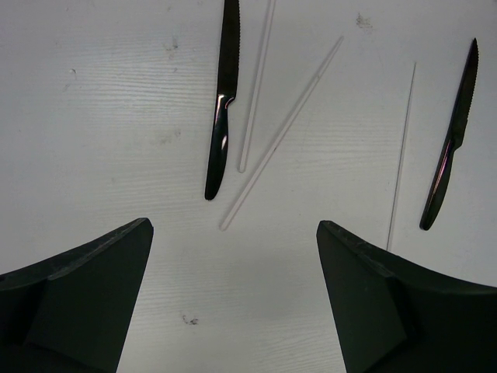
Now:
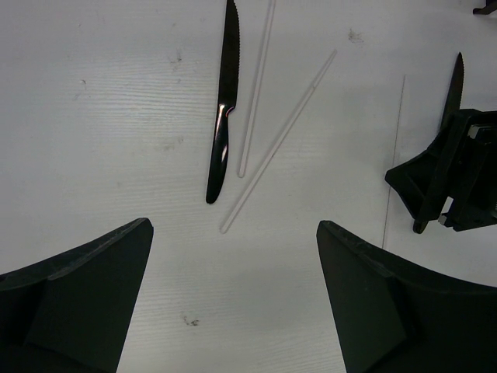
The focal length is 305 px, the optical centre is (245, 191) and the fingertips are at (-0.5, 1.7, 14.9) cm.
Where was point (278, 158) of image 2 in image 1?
[280, 152]
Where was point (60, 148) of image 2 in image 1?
[51, 142]
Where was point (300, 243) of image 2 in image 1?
[303, 240]
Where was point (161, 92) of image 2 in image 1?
[156, 81]
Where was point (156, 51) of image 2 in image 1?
[150, 38]
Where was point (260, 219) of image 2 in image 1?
[261, 216]
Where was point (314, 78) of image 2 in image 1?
[319, 67]
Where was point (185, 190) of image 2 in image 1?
[183, 186]
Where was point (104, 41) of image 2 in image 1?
[94, 27]
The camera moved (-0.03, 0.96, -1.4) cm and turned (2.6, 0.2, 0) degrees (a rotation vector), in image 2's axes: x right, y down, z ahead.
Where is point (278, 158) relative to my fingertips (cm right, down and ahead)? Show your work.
In image 1: (280, 152)
Lens distortion: small
Without the rotation = (280, 152) rotated by (-2.6, -0.2, 0) degrees = (279, 166)
Parallax in y = 166 - 158 = 8 px, too small to triangulate
Depth by eye ≈ 32.5 cm
Right of the camera = (x - centre x) · depth / focal length = (278 - 245) · 32.5 / 305 = 3.5 cm
Down from the camera = (y - centre y) · depth / focal length = (158 - 191) · 32.5 / 305 = -3.5 cm
From the fingertips = (right, down, depth) - fingertips = (3.5, -3.5, 32.5) - (-0.5, 1.7, 14.9) = (4.0, -5.2, 17.6) cm
Would the fingertips close on that exact spot? no
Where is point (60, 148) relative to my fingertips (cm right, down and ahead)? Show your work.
In image 1: (51, 142)
Lens distortion: small
Without the rotation = (51, 142) rotated by (-2.6, -0.2, 0) degrees = (51, 156)
Parallax in x = 51 - 60 = -9 px, too small to triangulate
Depth by eye ≈ 29.1 cm
Right of the camera ≈ -17.9 cm
Down from the camera ≈ -4.2 cm
From the fingertips = (right, down, depth) - fingertips = (-17.9, -4.2, 29.1) - (-0.5, 1.7, 14.9) = (-17.4, -5.9, 14.2) cm
Would the fingertips close on that exact spot? no
